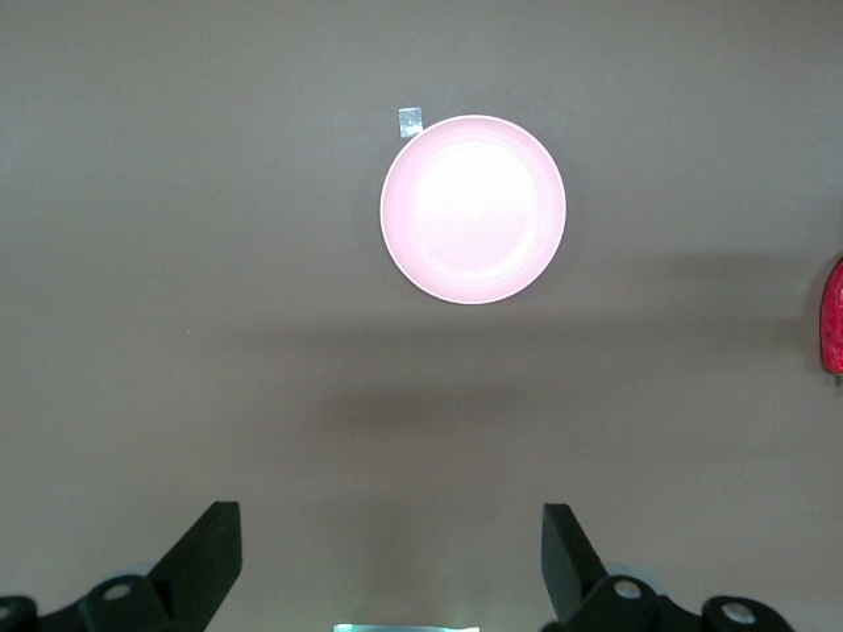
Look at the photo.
How far from the table at (390, 552) is the pink plate at (473, 208)?
A. 442 millimeters
B. 309 millimeters
A. 442 millimeters
I need the width of the pink plate at (473, 208).
A. 132 millimeters
B. 199 millimeters
B. 199 millimeters
Please tell me whether the table at (390, 552) or the pink plate at (473, 208) is farther from the camera.
A. the table
B. the pink plate
A. the table
